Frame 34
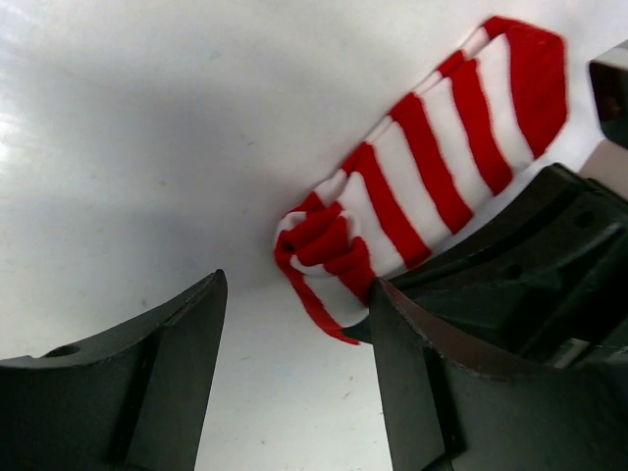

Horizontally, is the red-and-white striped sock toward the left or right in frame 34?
right
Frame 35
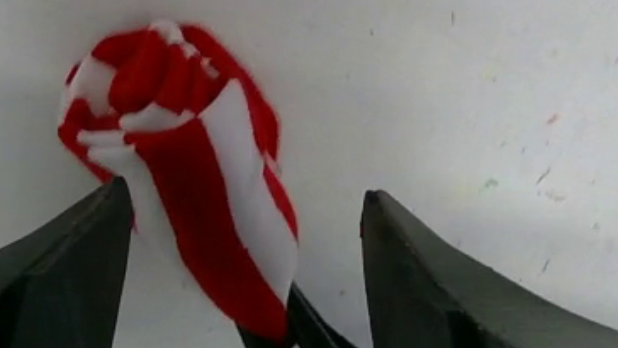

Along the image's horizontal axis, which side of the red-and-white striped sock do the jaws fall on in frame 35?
right
